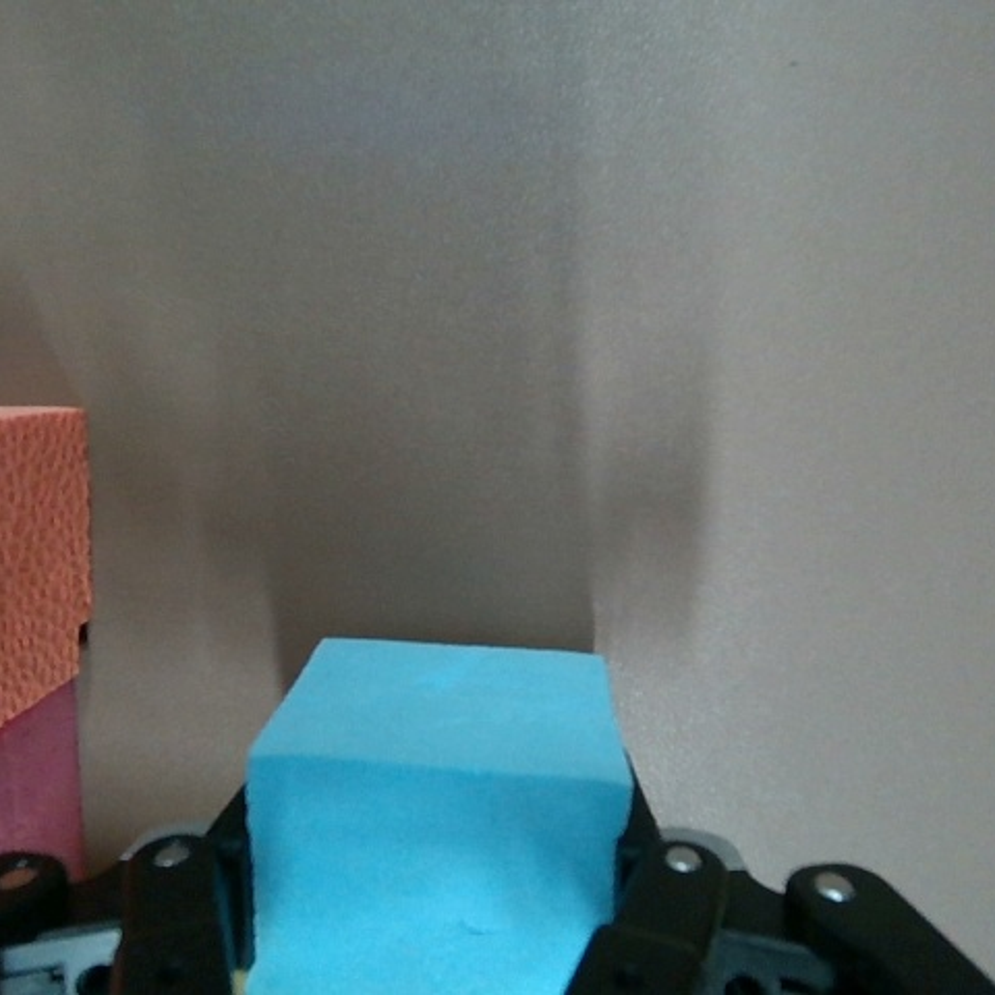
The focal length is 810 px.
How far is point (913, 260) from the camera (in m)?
0.166
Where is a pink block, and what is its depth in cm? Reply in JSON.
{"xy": [7, 797], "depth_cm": 16.2}
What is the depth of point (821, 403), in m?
0.171
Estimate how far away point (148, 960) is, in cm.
8.5
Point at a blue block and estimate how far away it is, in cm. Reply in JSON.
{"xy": [440, 788], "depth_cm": 11.9}
